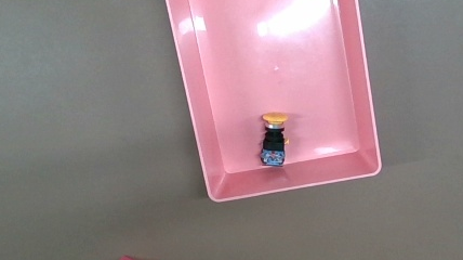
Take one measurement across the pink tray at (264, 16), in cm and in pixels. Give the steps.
True span ~ 24.5 cm
Opposite edges: (184, 82), (363, 50)
Apparent span = sqrt((363 - 184)**2 + (82 - 50)**2) = 182 px
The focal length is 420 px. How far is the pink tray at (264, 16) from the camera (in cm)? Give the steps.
Depth = focal length * true span / apparent span = 420 * 24.5 / 182 = 56.5 cm
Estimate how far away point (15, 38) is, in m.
0.642
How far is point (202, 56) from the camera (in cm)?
64.1
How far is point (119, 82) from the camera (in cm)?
65.2
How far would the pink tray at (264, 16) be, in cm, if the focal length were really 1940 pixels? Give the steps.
Depth = focal length * true span / apparent span = 1940 * 24.5 / 182 = 261.2 cm
